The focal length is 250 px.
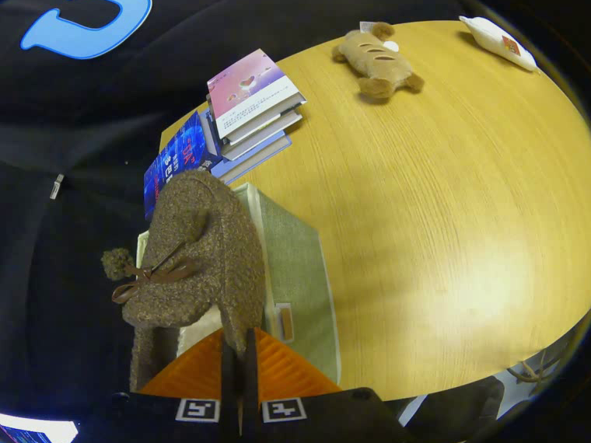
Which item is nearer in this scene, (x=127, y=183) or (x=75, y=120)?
(x=75, y=120)

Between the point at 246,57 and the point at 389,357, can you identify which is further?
the point at 246,57

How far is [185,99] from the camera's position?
2.206 ft

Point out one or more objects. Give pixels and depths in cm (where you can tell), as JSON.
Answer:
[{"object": "pompom", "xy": [117, 262]}, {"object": "brown bow", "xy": [152, 276]}, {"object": "blue book", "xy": [174, 163], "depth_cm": 49.7}, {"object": "round wooden bench", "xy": [438, 237], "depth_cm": 29.8}]

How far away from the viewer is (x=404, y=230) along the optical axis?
0.32 meters

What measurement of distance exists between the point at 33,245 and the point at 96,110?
1.882 ft

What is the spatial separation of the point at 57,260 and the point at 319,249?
847 mm

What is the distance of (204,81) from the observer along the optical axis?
619 millimetres

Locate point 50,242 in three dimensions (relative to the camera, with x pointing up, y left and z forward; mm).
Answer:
(-72, 813, 562)

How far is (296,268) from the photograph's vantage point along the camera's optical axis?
252 mm

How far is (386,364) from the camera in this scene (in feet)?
0.90

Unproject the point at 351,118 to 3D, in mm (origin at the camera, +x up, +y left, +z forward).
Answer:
(205, -106, 409)

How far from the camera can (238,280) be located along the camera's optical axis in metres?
0.14

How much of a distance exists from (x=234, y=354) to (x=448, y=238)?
11.75 inches

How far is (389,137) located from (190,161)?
36.8 centimetres

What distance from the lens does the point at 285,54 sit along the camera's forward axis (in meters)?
0.56

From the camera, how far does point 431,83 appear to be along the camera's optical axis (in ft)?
1.13

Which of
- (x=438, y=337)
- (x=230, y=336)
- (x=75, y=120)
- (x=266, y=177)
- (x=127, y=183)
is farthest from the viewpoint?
(x=127, y=183)
